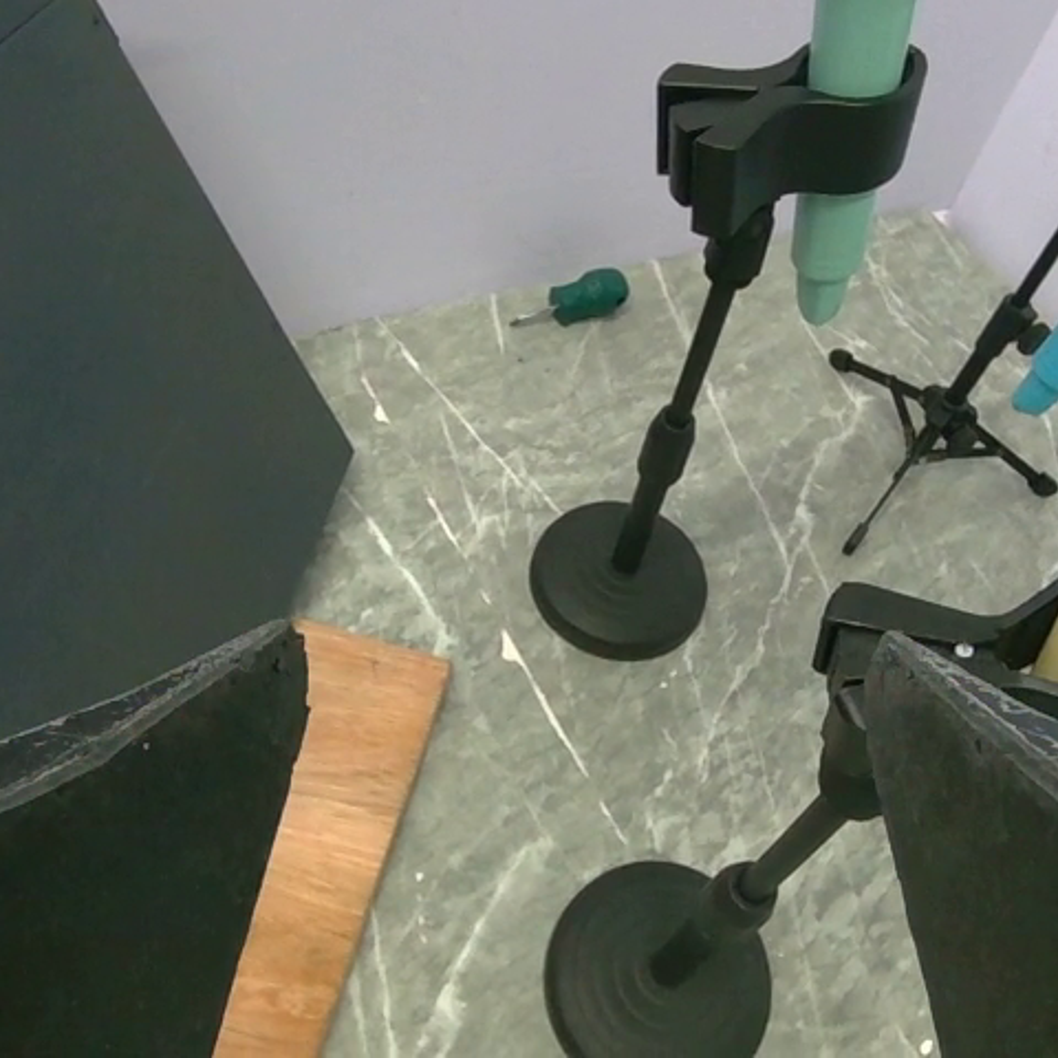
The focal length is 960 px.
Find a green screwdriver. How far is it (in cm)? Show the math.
Pixel: (583, 298)
Edge pixels: (511, 322), (626, 283)
Size in pixels = √((626 − 511)² + (322 − 283)²) = 121 px
Real size ≈ 9.2 cm
Distance from the camera = focal length × real size / size in pixels = 960 × 9.2 / 121 = 73.0 cm
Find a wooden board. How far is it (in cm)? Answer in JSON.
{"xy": [375, 682], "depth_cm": 50.5}
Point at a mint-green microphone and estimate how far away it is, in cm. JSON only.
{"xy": [869, 54], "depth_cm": 32.3}
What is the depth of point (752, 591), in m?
0.612
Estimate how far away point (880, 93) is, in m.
0.337
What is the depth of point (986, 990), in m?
0.102
